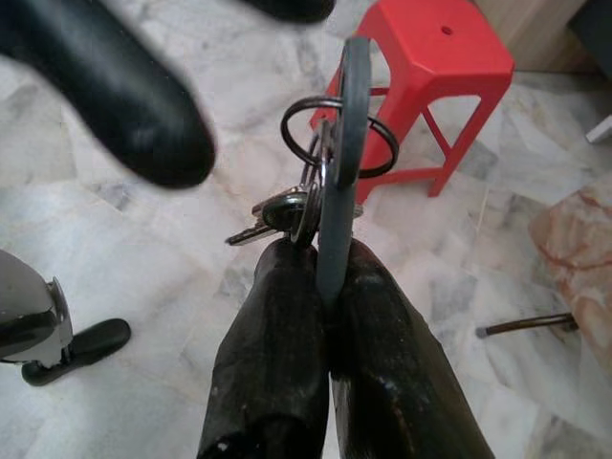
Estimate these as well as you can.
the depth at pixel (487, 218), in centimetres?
113.8 cm
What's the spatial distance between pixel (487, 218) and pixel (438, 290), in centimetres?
30.7 cm
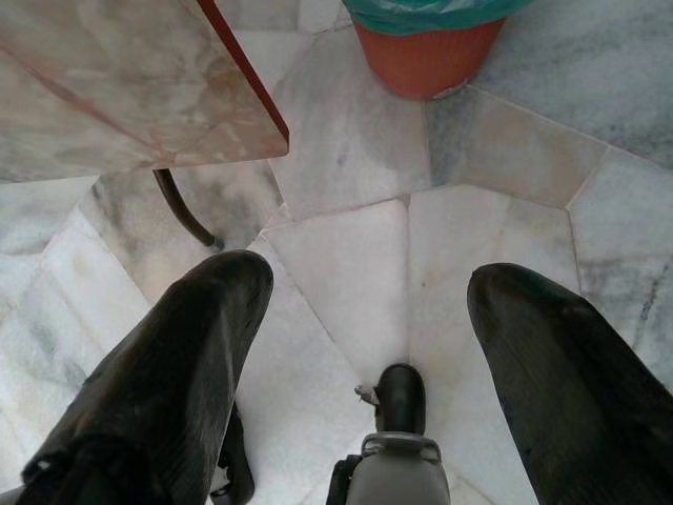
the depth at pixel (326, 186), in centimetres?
69.2 cm
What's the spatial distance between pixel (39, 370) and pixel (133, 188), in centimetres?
35.9 cm
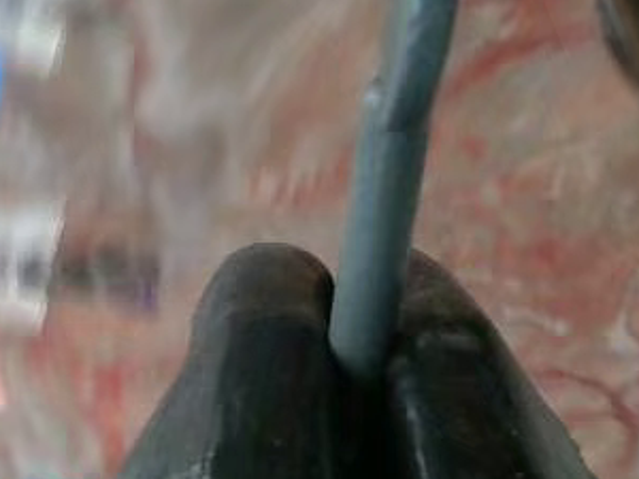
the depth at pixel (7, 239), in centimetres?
60.3 cm
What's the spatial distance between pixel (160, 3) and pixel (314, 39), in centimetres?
10.4 cm
